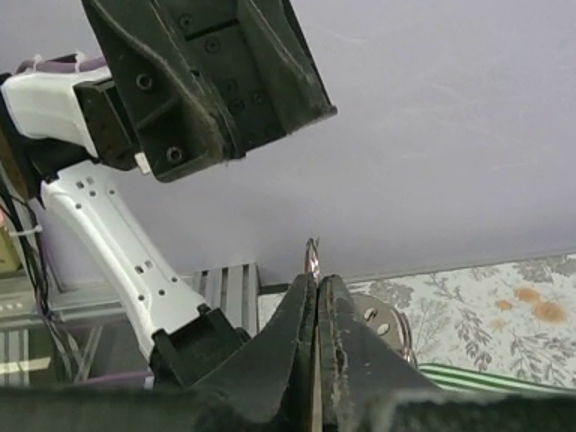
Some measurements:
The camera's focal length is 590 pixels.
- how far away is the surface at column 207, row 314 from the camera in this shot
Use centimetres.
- 53.4cm from the camera.
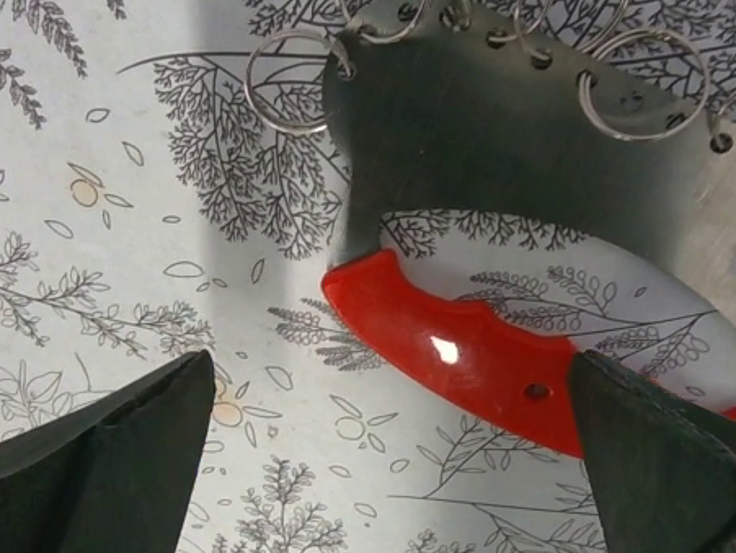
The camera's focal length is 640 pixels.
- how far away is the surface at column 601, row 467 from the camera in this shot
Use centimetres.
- 12.5cm from the camera.
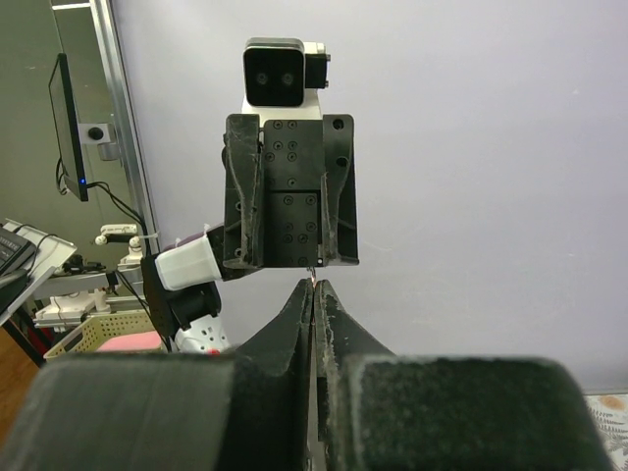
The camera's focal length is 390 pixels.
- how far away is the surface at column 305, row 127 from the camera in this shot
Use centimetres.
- 25.8cm from the camera.
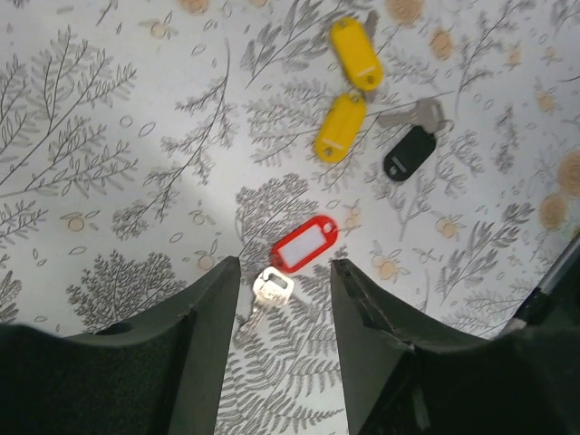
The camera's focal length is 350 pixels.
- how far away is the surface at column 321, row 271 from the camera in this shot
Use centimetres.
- 23.0cm from the camera.
